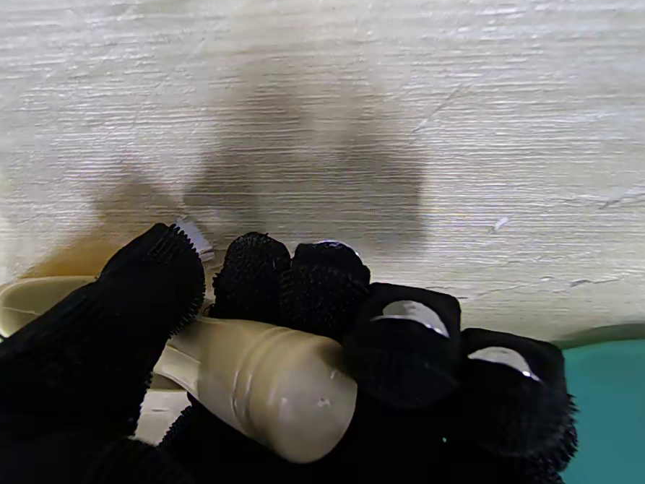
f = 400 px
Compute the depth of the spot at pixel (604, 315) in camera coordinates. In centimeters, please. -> 15.9 cm
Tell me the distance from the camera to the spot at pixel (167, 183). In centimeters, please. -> 10.8 cm
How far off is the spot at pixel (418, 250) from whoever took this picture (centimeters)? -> 13.0 cm
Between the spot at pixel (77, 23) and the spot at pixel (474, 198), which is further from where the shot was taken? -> the spot at pixel (474, 198)
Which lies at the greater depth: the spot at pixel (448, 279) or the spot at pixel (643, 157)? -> the spot at pixel (448, 279)
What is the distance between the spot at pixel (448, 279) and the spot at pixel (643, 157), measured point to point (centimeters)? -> 6.1 cm
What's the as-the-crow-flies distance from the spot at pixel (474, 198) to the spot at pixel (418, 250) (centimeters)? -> 2.5 cm
